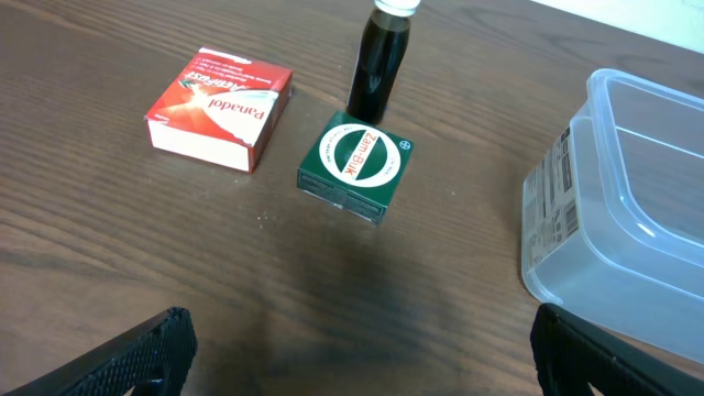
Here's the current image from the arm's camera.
Prompt: If I flick the red Panadol box at pixel <213, 114> sideways toward whichever left-or-right border of the image is farthest, does it go right or left?
Response: Right

Prompt: With sorted(objs, key=lambda o: -o.x), would the red Panadol box at pixel <213, 114> appear after or before a detection at the image's centre column?
Response: After

